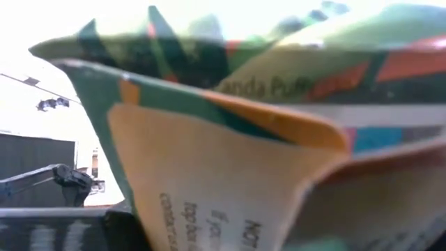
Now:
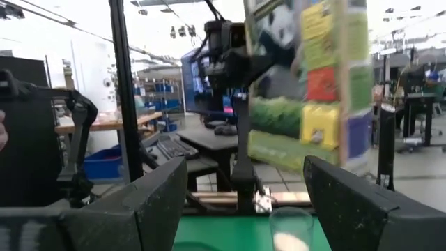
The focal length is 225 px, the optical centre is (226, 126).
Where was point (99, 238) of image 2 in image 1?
on the gripper
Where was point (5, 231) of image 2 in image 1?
on the gripper
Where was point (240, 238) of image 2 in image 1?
out of view
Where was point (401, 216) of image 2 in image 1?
on the gripper
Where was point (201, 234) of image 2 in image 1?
out of view
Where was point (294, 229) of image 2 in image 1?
out of view
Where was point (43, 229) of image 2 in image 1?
on the gripper
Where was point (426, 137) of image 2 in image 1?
out of view
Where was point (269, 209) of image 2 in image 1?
out of view
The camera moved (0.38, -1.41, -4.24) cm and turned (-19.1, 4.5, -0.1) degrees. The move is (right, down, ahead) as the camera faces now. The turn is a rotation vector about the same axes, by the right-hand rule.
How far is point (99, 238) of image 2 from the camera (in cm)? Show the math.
In image 1: it moves with the camera, so can't triangulate
Estimated depth ≈ 4.3 cm
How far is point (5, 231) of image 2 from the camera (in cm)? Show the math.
In image 1: it moves with the camera, so can't triangulate
Estimated depth ≈ 3.4 cm
